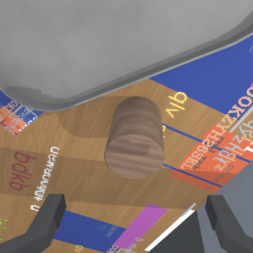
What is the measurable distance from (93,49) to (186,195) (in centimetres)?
21.9

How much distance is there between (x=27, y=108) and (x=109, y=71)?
0.100 metres

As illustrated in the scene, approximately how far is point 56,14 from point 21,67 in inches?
2.36

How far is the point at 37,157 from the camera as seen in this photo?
0.270 meters

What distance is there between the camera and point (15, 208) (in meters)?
0.341

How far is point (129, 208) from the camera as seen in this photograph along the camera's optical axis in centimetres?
31.6

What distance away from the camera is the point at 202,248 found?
192.9cm

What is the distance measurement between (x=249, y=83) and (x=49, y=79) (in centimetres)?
18.3

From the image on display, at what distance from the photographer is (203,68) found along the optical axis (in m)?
0.185

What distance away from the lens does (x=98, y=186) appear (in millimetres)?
292

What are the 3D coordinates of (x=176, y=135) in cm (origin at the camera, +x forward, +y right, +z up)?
(23.0, 5.5, -0.9)

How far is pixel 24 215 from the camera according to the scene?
0.352m

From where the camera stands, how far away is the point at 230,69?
18.3cm

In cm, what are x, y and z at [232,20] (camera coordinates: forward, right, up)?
(15.8, 8.0, 8.0)

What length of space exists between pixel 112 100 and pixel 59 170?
0.130 meters

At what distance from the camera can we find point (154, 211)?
316 mm

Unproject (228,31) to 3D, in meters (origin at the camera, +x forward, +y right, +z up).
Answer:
(0.163, 0.079, 0.074)
